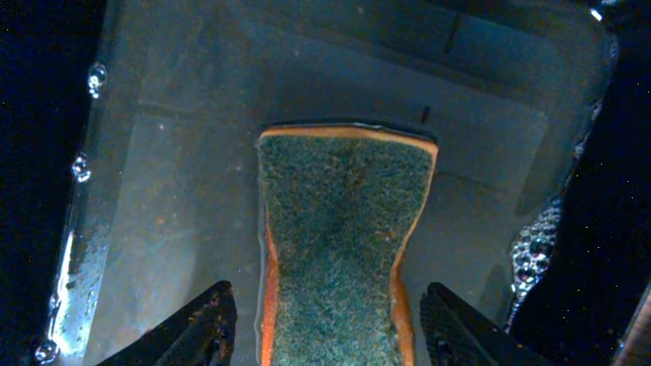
distance from camera to the spot at pixel (16, 323) (mm)? Format: JSON
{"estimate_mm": 120}
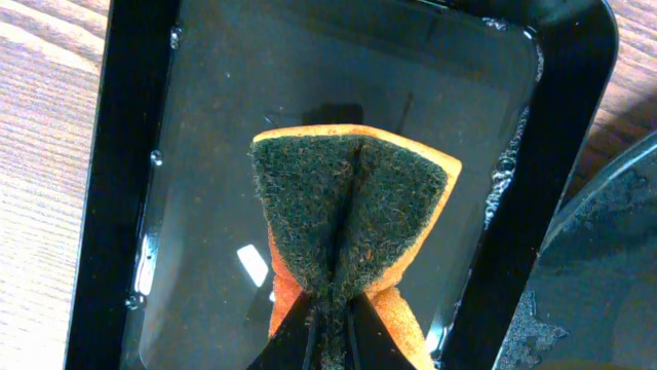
distance from camera to the spot at pixel (123, 213) (mm)? Format: JSON
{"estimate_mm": 158}
